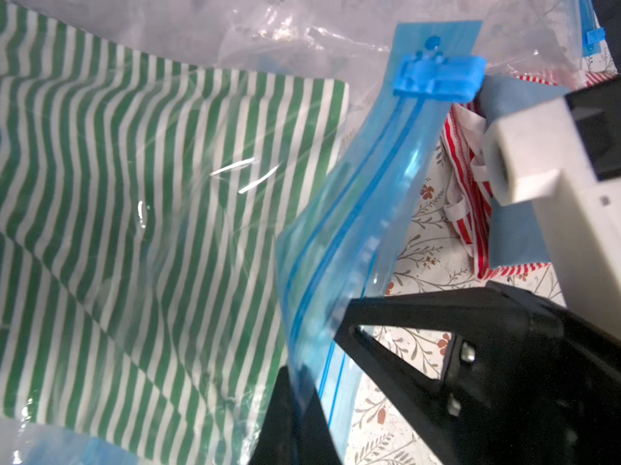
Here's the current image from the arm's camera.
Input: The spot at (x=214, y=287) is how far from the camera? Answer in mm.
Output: The depth is 163 mm.
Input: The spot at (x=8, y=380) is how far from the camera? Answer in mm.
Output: The depth is 131 mm.
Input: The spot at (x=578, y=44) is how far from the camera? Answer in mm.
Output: The depth is 339 mm.
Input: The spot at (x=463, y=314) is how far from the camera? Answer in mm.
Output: The depth is 98 mm.
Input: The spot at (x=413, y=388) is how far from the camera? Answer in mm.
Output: The depth is 116 mm.
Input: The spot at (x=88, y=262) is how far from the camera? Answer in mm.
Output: The depth is 145 mm.
